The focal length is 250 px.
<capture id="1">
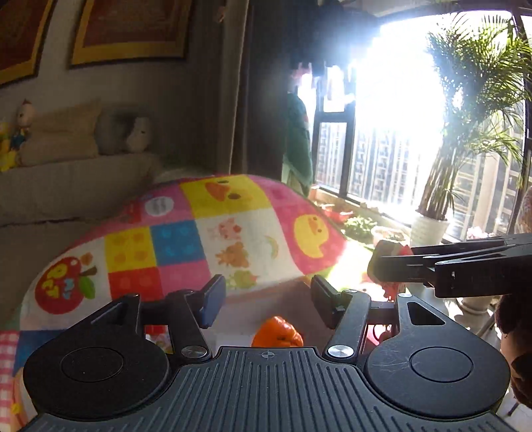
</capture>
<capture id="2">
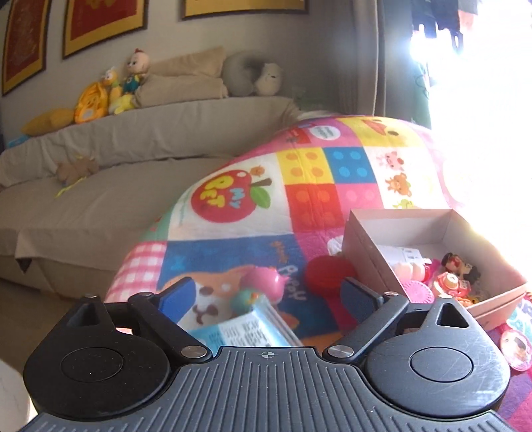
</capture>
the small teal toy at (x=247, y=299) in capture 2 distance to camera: 24.0 cm
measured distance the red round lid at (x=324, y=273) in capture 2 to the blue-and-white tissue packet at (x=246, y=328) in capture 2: 13.8 cm
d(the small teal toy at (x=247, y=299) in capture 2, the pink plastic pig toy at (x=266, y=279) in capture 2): 3.1 cm
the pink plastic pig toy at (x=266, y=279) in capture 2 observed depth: 25.9 cm
